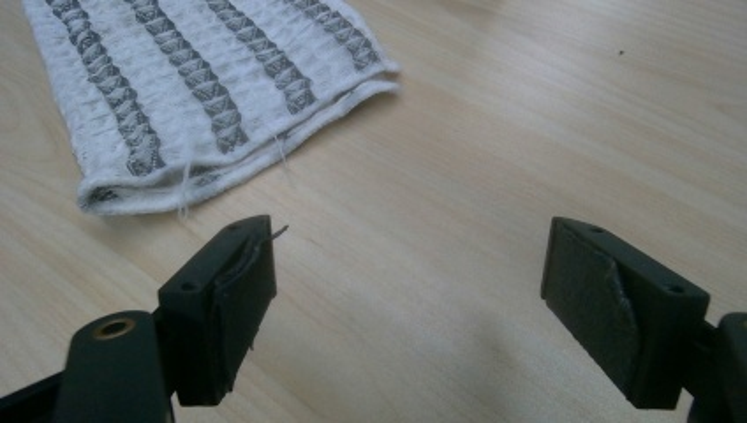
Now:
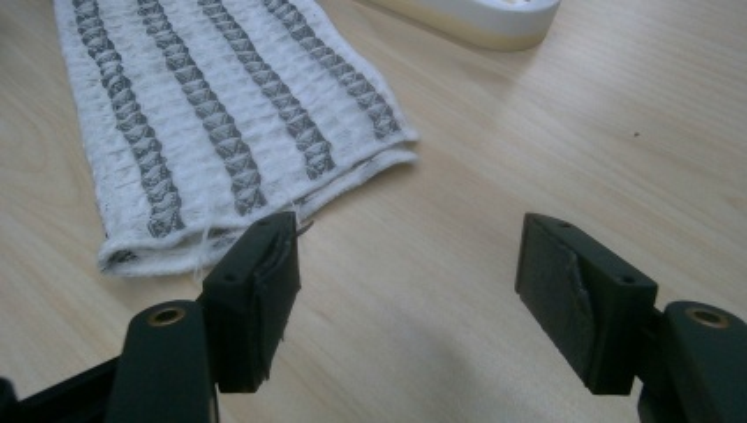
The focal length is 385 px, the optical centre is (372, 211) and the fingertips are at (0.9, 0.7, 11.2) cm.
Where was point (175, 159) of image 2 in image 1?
[152, 105]
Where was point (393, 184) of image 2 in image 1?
[376, 114]
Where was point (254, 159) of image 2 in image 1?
[233, 100]
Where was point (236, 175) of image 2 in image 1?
[216, 116]
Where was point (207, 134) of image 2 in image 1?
[182, 80]
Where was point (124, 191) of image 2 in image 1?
[101, 137]
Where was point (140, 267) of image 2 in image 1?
[122, 205]
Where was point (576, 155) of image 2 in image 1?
[562, 76]
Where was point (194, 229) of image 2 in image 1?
[175, 166]
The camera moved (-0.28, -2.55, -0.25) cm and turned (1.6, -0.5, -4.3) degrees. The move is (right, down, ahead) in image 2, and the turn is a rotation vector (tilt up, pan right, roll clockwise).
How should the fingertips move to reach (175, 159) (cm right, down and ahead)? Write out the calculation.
In image 1: (152, 105)
Lens distortion: small
With the camera's turn undone = (152, 105) rotated by (-1.6, 0.5, 4.3) degrees = (166, 101)
Parallax in y = 101 - 159 = -58 px
Pixels from centre = 101 - 211 = -110 px
Depth = (focal length · move down - pixels from centre · move ahead) / parallax = (385 · (-2.55) - (-110) · (-0.25)) / (-58) = (-981.75 - 27.5) / (-58) = -1009.25 / (-58) = 17.4 cm
Right of the camera = (x - centre x) · depth / focal length = (175 - 372) · 17.4 / 385 = -8.9 cm
Down from the camera = (y - centre y) · depth / focal length = (159 - 211) · 17.4 / 385 = -2.4 cm
From the fingertips = (right, down, depth) - fingertips = (-8.9, -2.4, 17.4) - (0.9, 0.7, 11.2) = (-9.8, -3.1, 6.2) cm
If I closed now, would that point be between the fingertips? no
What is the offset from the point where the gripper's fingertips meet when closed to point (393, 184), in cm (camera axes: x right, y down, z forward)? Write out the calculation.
In image 1: (376, 114)
Lens distortion: small
With the camera's turn undone = (376, 114) rotated by (-1.6, 0.5, 4.3) degrees = (386, 126)
Parallax in y = 126 - 184 = -58 px
Pixels from centre = 126 - 211 = -85 px
Depth = (focal length · move down - pixels from centre · move ahead) / parallax = (385 · (-2.55) - (-85) · (-0.25)) / (-58) = (-981.75 - 21.25) / (-58) = -1003 / (-58) = 17.3 cm
Right of the camera = (x - centre x) · depth / focal length = (393 - 372) · 17.3 / 385 = 0.9 cm
Down from the camera = (y - centre y) · depth / focal length = (184 - 211) · 17.3 / 385 = -1.2 cm
From the fingertips = (right, down, depth) - fingertips = (0.9, -1.2, 17.3) - (0.9, 0.7, 11.2) = (0.0, -1.9, 6.1) cm
If I closed now, would that point be between the fingertips? no
